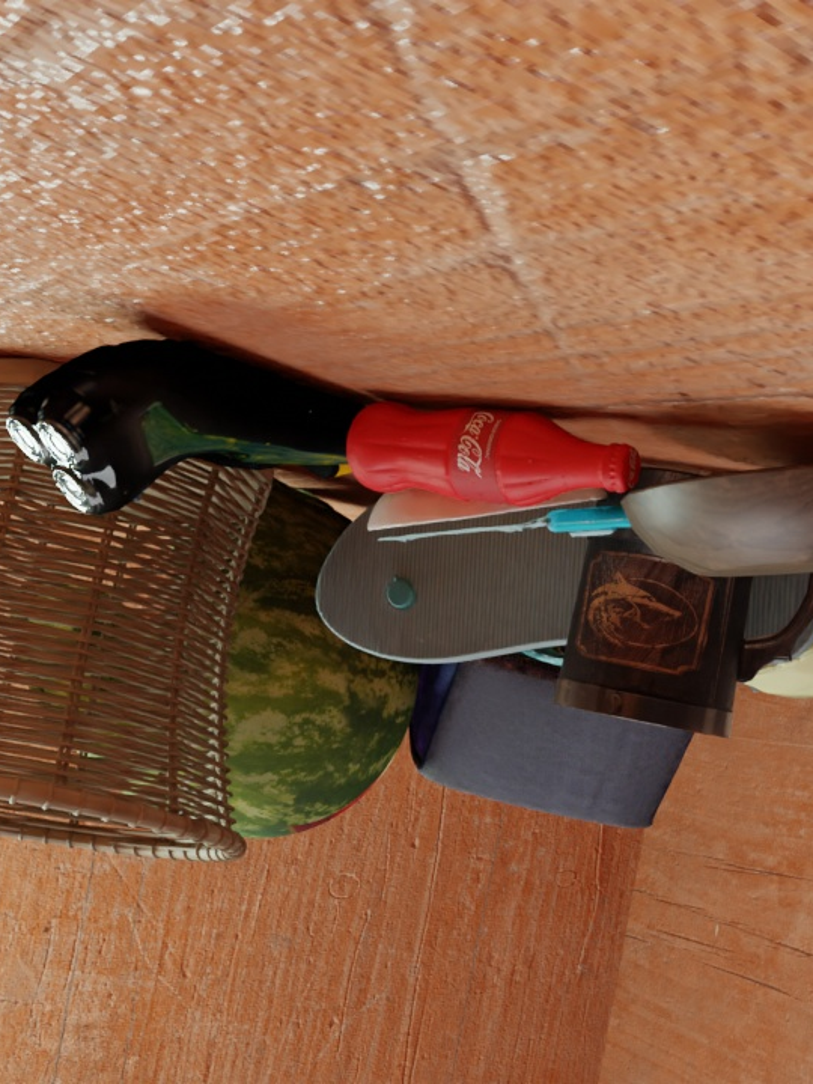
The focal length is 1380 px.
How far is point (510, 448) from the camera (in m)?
0.51
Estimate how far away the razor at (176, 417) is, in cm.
52.8
